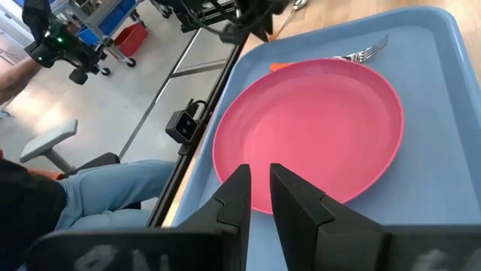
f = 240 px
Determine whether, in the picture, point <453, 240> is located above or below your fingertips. below
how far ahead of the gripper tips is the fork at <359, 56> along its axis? 30 cm
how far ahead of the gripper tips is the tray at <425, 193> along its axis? 11 cm
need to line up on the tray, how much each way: 17 cm to the right and 8 cm down
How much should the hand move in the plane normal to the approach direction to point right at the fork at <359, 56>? 17 cm to the right and 4 cm up
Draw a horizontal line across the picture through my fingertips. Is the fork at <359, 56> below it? no
